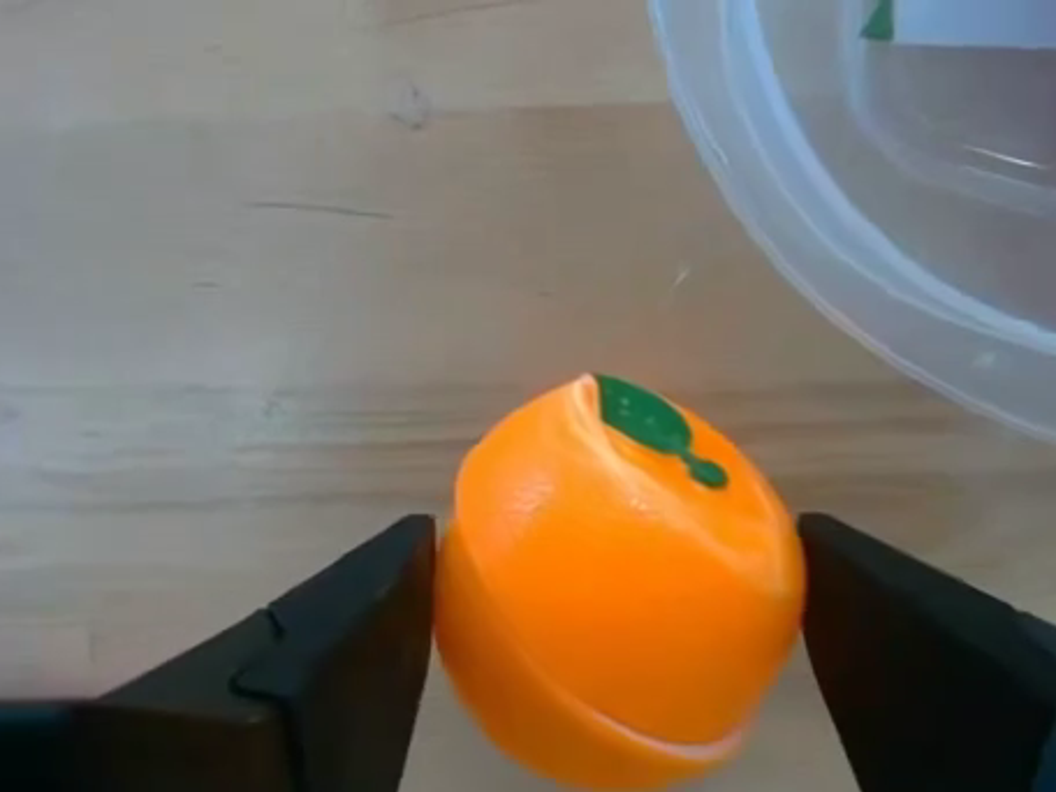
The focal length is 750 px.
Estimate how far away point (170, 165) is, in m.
0.130
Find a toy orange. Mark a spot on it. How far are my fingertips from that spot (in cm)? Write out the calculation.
Where the fingertips would meet: pixel (631, 555), depth ≈ 11.0 cm
Toy orange: pixel (612, 589), depth ≈ 9.1 cm
Ahead = object depth - fingertip depth = 9.1 - 11.0 = -1.9 cm
Right of the fingertips ≈ -0.4 cm
Down from the fingertips ≈ 0.1 cm
Total distance = √(ahead² + right² + down²) = √((-1.9)² + (-0.4)² + 0.1²) = 1.9 cm
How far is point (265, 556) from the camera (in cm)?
13.8
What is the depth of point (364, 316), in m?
0.131
